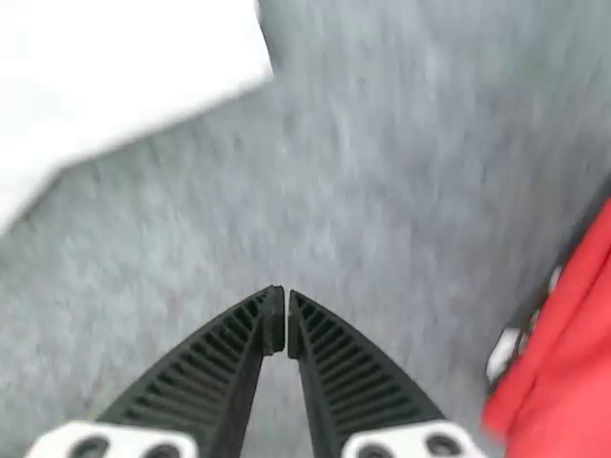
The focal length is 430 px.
How much extra depth does pixel (101, 123) have over pixel (307, 353)?
Answer:
8.4 cm
Which is the closer of the two, pixel (249, 384) or pixel (554, 403)?
Answer:
pixel (249, 384)
Camera distance of the red shirt at (563, 363)?
Answer:
19.7 cm
Give the depth of pixel (277, 357) relative to the camera.
Answer:
22.4 cm
Compare the depth of pixel (367, 15) and pixel (404, 324). Which is farther?
Answer:
pixel (404, 324)
